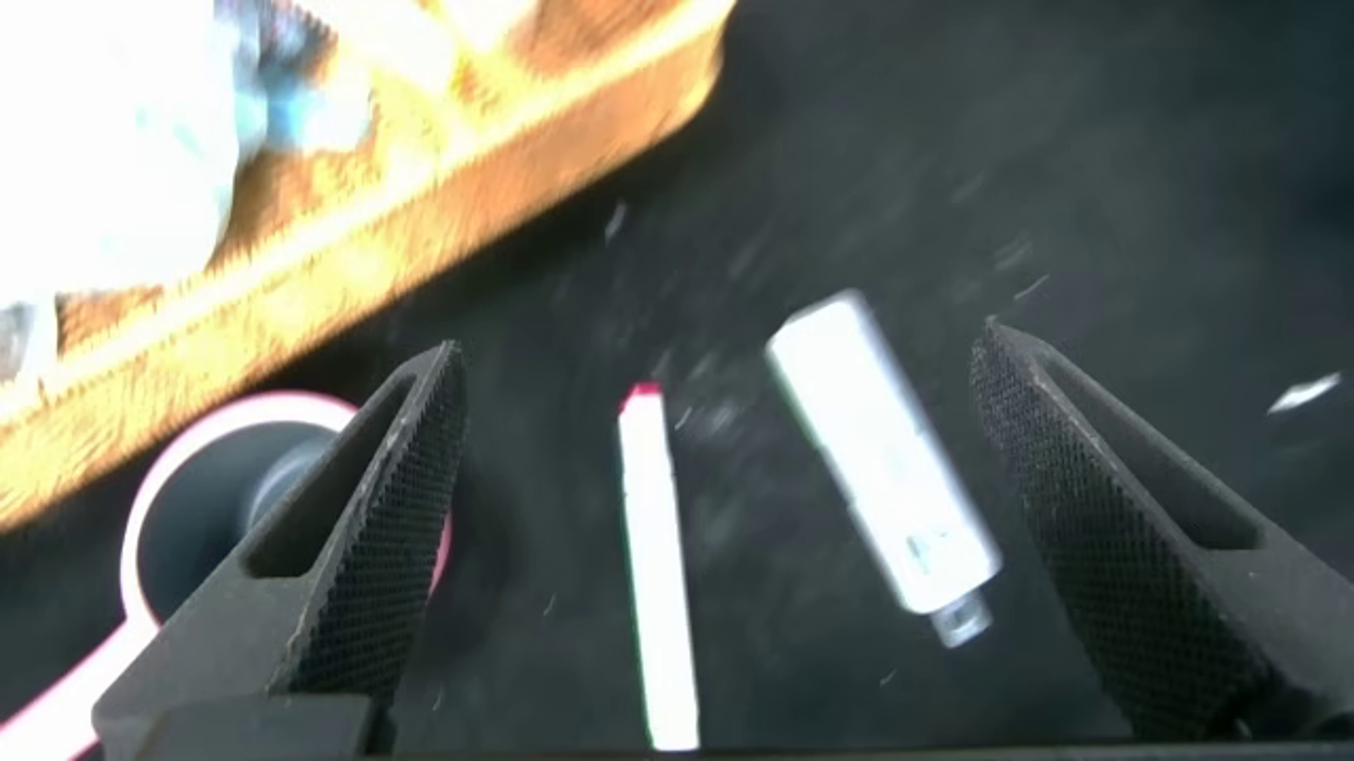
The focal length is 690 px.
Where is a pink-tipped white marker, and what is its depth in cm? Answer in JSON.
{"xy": [650, 493], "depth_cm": 26.1}
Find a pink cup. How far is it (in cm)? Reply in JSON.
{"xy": [64, 704], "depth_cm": 19.2}
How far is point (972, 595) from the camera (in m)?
0.276
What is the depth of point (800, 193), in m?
0.307
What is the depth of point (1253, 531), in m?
0.076
